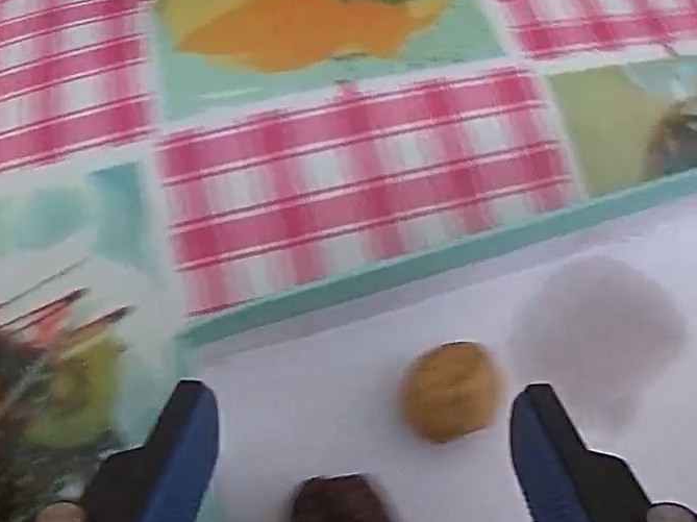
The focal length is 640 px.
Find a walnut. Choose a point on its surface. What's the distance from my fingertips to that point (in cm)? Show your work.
Where the fingertips would meet: pixel (356, 391), depth ≈ 13.1 cm
Walnut: pixel (450, 390), depth ≈ 14.8 cm
Forward = object depth - fingertip depth = 14.8 - 13.1 = 1.7 cm
Right of the fingertips ≈ 2.2 cm
Down from the fingertips ≈ 0.5 cm
Distance = sqrt(forward^2 + right^2 + down^2) = sqrt(1.7^2 + 2.2^2 + 0.5^2) = 2.8 cm
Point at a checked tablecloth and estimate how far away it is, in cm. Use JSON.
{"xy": [14, 75], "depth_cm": 19.4}
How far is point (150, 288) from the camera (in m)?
0.175
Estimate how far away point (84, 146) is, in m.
0.186
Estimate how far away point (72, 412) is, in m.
0.160
